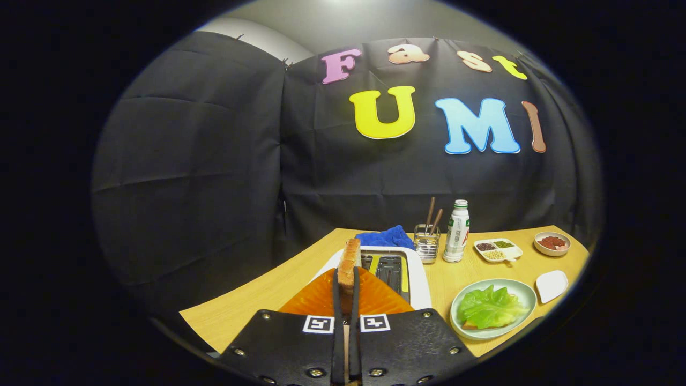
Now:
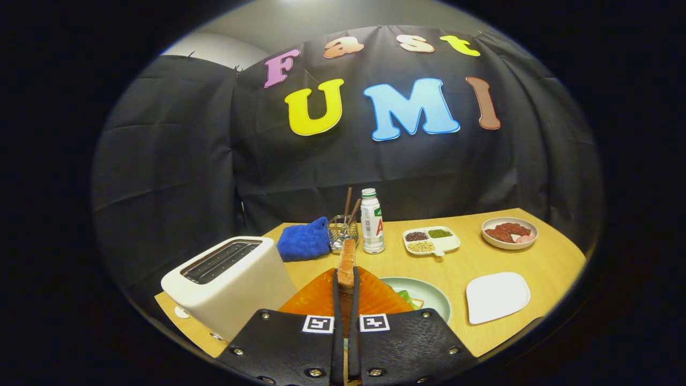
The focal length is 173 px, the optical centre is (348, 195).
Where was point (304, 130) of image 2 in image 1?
[373, 133]
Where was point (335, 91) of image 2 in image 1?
[407, 98]
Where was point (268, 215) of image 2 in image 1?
[319, 218]
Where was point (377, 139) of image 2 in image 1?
[449, 151]
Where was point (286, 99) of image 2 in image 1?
[351, 99]
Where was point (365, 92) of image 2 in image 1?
[437, 103]
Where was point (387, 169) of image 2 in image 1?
[457, 182]
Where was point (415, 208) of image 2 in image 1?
[475, 221]
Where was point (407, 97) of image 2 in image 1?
[477, 115]
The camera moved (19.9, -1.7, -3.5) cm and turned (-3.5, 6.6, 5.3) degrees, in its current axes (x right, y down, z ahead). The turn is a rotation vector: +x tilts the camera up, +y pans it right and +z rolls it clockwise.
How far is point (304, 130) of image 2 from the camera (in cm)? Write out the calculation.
Match in image 1: (373, 133)
Lens distortion: too large to triangulate
Depth ~ 71.6 cm
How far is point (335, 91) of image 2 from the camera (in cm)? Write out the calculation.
Match in image 1: (407, 98)
Lens distortion: too large to triangulate
Depth ~ 64.0 cm
